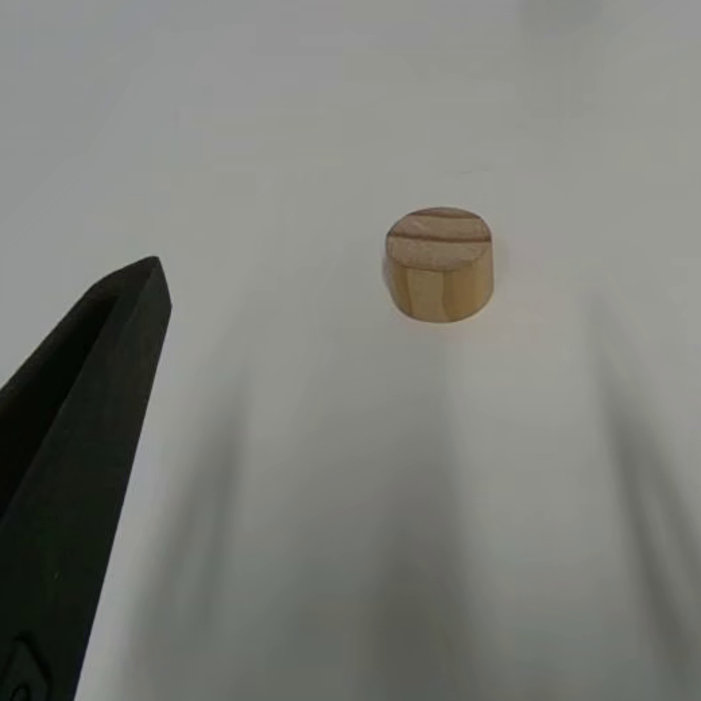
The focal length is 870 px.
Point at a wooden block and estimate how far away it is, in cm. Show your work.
Location: (437, 239)
Endpoints: (439, 208), (439, 321)
Apparent size = 321 − 208 = 113 px
Actual size ≈ 3.5 cm
Depth = focal length × actual size ÷ apparent size = 870 × 3.5 ÷ 113 = 26.9 cm
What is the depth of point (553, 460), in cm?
22.3
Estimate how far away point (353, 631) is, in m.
0.19
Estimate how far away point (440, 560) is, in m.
0.20
